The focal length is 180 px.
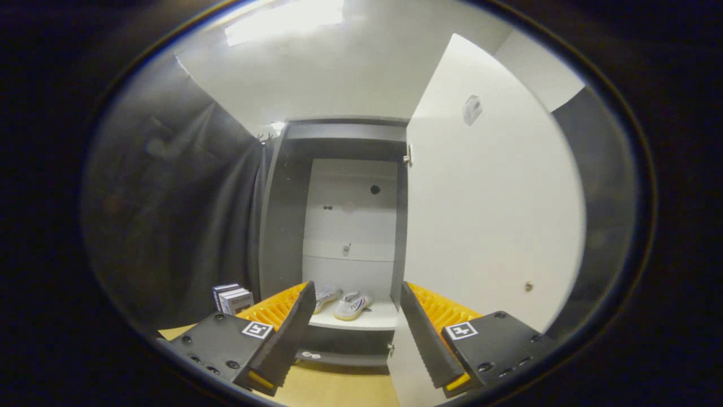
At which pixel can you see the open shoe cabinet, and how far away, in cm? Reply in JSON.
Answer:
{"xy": [338, 226], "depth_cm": 67.8}

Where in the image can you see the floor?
(334, 389)

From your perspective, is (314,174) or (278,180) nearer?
(278,180)

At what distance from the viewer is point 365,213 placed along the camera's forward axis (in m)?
0.688

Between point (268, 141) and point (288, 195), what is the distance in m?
0.843

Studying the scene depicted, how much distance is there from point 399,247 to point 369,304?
0.232 meters

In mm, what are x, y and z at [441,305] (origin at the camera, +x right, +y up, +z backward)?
(50, -72, -100)

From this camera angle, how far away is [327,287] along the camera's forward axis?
23.19 inches

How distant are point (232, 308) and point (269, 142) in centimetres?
113.2

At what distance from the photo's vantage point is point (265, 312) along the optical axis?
0.084 metres

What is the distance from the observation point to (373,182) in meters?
0.710

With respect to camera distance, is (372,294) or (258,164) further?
(258,164)

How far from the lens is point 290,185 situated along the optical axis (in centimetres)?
52.0

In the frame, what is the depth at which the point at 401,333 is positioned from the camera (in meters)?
0.321

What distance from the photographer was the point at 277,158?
416 millimetres

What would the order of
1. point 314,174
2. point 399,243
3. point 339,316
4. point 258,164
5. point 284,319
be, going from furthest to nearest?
point 258,164 > point 314,174 > point 399,243 > point 339,316 > point 284,319

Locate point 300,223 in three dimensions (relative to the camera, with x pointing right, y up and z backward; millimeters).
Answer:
(-235, -49, -628)

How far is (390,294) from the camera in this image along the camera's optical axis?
0.629m

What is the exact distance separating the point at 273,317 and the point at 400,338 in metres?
0.381
